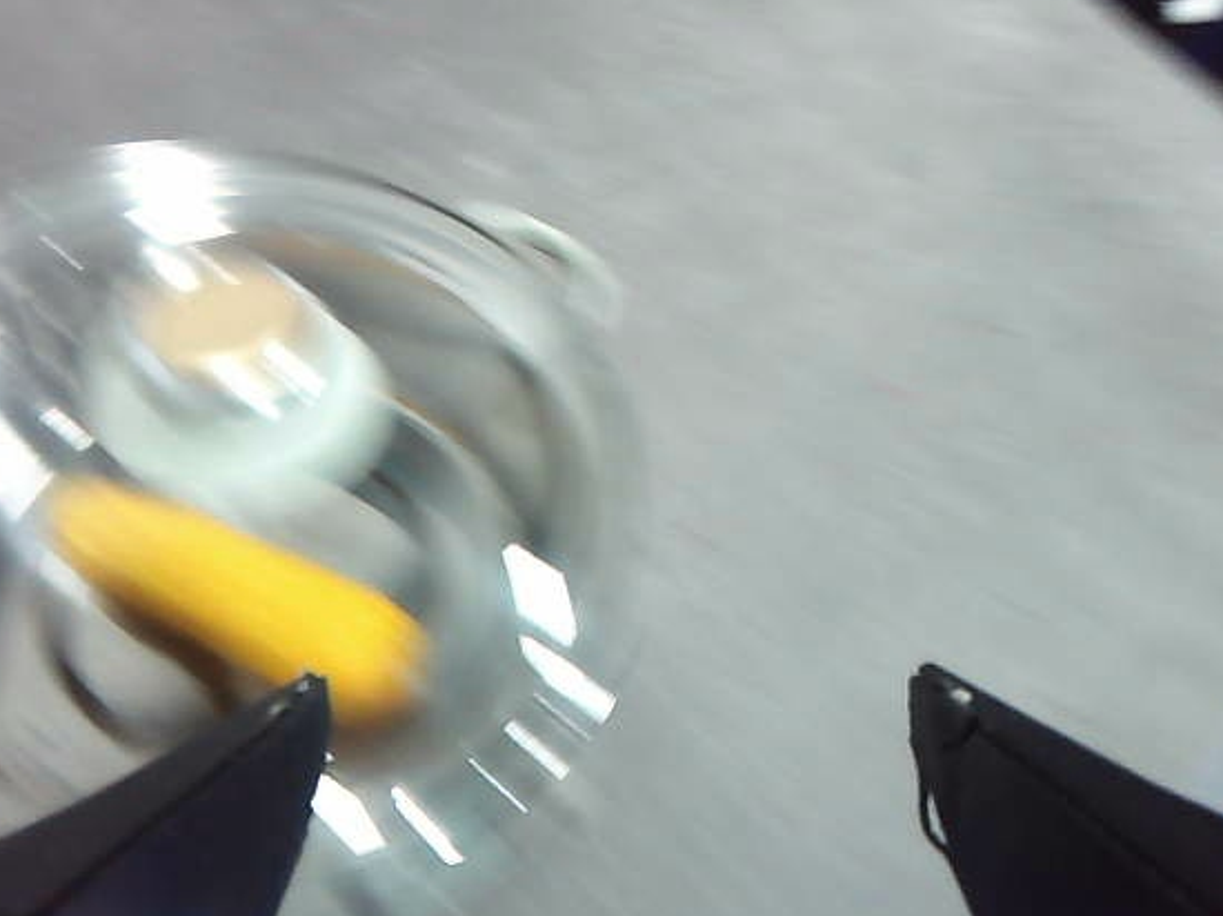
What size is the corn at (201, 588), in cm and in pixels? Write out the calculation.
True span ≈ 13.6 cm
Endpoints: (51, 522), (421, 686)
Span in pixels = √((421 − 51)² + (686 − 522)²) = 405 px
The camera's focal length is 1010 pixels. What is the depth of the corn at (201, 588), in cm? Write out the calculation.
Depth = focal length × true span ÷ span in pixels = 1010 × 13.6 ÷ 405 = 33.9 cm
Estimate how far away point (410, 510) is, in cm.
41.7
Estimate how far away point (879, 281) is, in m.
0.601
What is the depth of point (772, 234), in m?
0.601
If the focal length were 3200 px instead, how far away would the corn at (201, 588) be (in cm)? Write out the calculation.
Depth = focal length × true span ÷ span in pixels = 3200 × 13.6 ÷ 405 = 107.5 cm
